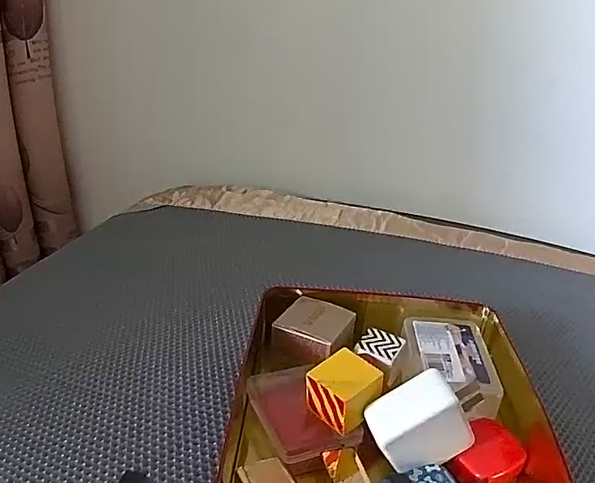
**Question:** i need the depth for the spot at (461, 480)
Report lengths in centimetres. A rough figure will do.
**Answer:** Around 25 cm.

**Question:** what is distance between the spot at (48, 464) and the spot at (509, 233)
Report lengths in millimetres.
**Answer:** 627 mm or so.

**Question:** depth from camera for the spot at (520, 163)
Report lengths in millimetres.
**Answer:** Looks like 623 mm.

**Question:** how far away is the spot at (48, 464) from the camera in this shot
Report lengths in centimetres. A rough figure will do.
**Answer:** I'd say 25 cm.

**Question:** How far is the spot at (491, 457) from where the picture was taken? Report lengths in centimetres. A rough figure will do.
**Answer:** The camera is 26 cm from the spot at (491, 457).

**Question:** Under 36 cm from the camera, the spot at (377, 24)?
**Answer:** Nope

